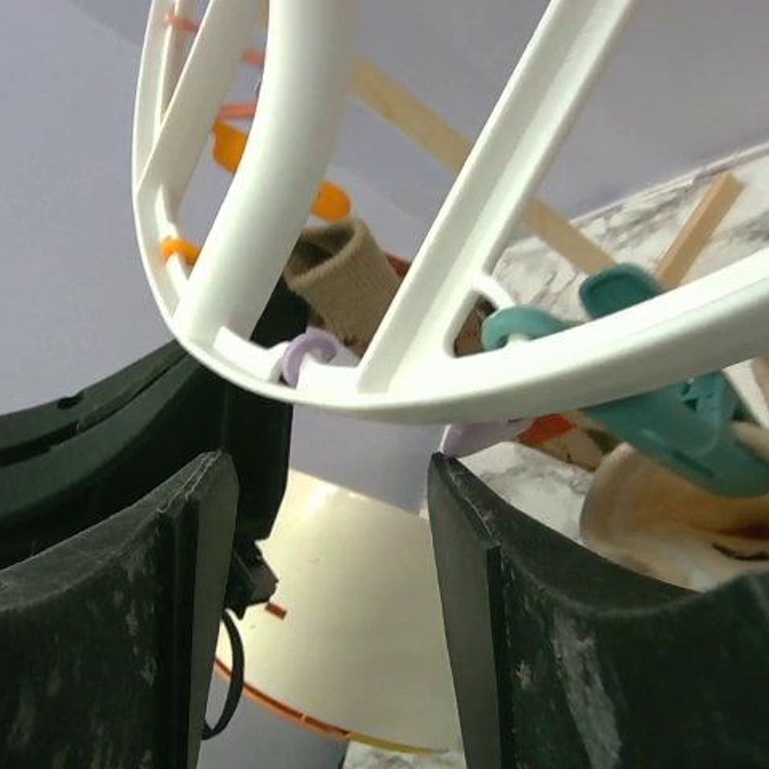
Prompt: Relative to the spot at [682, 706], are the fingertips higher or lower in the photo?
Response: Higher

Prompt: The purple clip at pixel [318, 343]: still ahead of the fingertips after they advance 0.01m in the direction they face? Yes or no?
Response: Yes

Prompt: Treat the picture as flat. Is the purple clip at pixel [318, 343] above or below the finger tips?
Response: Above

